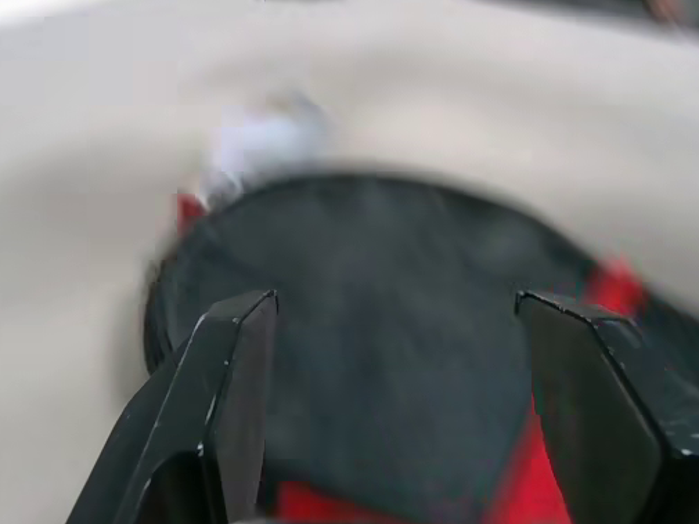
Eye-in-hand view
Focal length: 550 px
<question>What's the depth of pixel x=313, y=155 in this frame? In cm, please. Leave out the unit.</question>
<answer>32.3</answer>
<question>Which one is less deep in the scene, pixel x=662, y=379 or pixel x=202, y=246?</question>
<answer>pixel x=662, y=379</answer>
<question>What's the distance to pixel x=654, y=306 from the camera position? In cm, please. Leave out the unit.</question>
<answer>24.3</answer>
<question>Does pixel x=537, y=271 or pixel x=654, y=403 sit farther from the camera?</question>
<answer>pixel x=537, y=271</answer>
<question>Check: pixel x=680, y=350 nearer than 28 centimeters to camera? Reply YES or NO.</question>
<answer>YES</answer>
